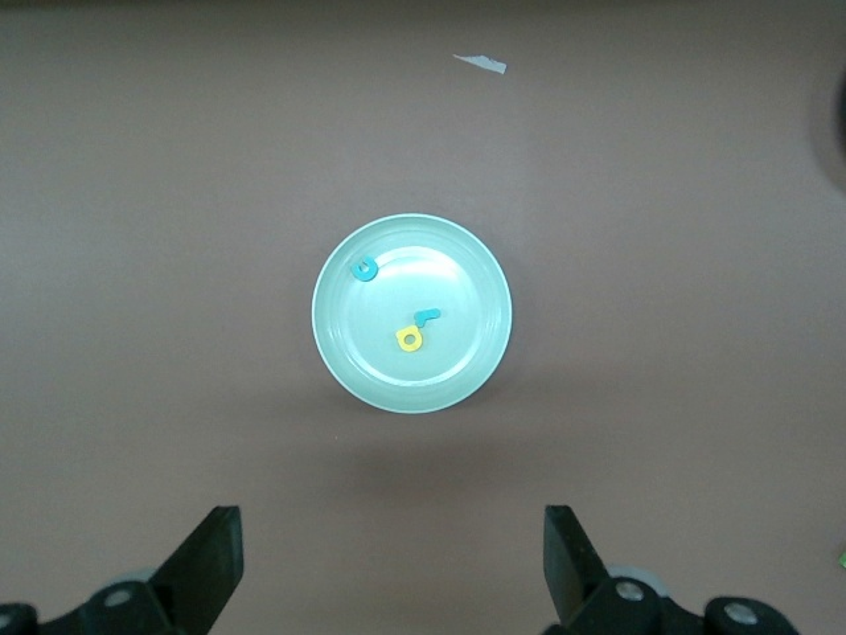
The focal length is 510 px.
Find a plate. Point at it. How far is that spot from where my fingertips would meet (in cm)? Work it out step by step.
Where the fingertips would meet: pixel (394, 517), depth ~ 16.4 cm
Plate: pixel (413, 298), depth ~ 52.6 cm
Forward = object depth - fingertip depth = 52.6 - 16.4 = 36.2 cm
Right of the fingertips ~ -0.4 cm
Down from the fingertips ~ -8.8 cm
Total distance = sqrt(forward**2 + right**2 + down**2) = sqrt(36.2**2 + (-0.4)**2 + (-8.8)**2) = 37.3 cm
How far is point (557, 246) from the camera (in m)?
0.53
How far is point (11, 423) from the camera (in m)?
0.54
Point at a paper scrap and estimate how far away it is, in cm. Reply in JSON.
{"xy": [480, 60], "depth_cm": 51.5}
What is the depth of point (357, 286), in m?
0.52
